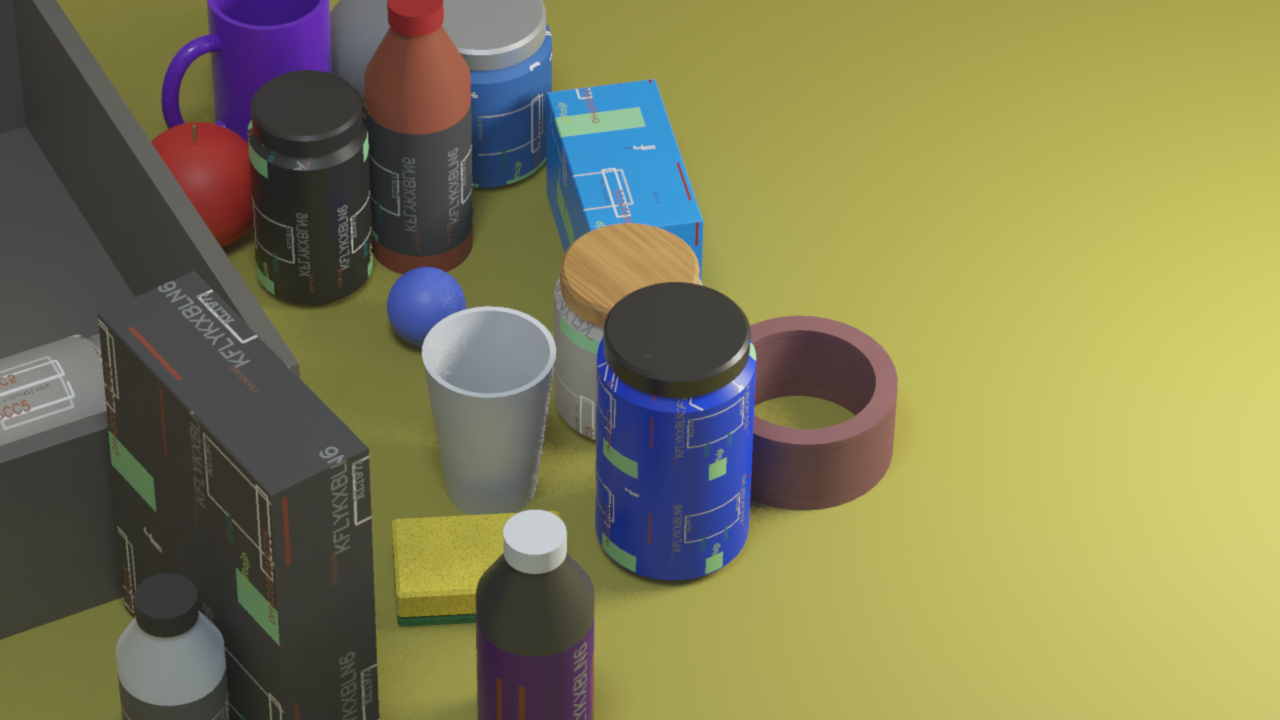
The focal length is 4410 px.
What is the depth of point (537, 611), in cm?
210.1
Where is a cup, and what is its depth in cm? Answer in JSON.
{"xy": [489, 405], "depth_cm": 222.9}
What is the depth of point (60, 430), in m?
2.168
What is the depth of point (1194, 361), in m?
2.393
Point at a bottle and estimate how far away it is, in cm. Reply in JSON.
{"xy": [171, 656], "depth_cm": 208.9}
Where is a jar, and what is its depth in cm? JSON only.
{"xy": [310, 187], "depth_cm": 235.1}
